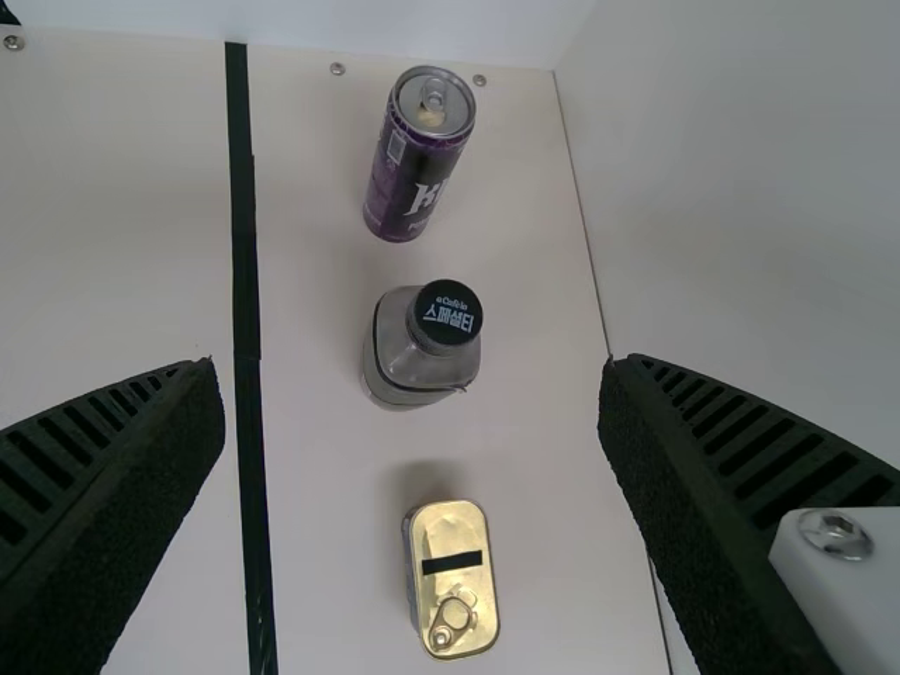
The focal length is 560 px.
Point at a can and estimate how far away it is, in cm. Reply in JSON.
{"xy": [429, 118], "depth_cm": 34.6}
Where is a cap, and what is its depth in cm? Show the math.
Position in the image: (447, 315)
Edges: (411, 327), (478, 302)
Size in pixels = √((478 − 411)² + (327 − 302)²) = 72 px
Physical size ≈ 4.0 cm
Distance from the camera = focal length × physical size ÷ size in pixels = 560 × 4.0 ÷ 72 = 31.1 cm
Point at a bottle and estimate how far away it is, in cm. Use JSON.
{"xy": [423, 343], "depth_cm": 29.7}
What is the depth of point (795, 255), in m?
0.330
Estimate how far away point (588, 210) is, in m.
0.533
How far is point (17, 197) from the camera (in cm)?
41.0
